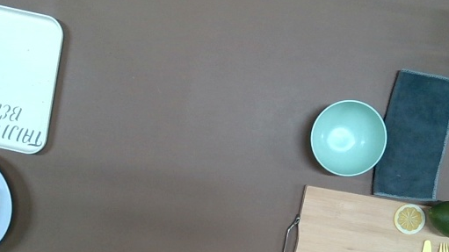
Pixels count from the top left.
Q: I'd like to know the width of the lemon slice. Give it in m.
A: 0.057 meters.
